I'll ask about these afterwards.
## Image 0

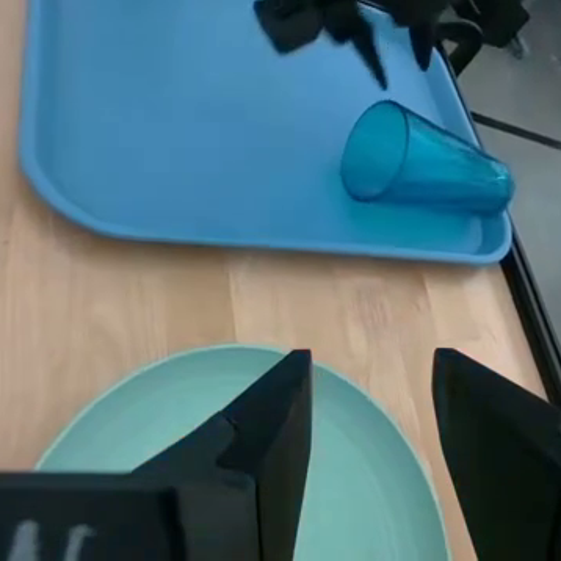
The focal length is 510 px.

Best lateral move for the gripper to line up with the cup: right.
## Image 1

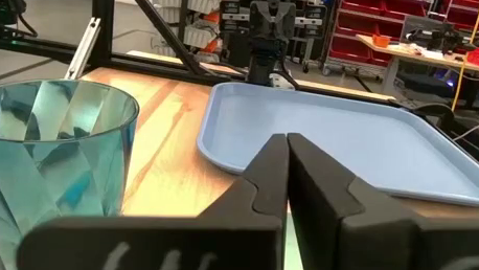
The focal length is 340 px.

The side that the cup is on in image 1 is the left.
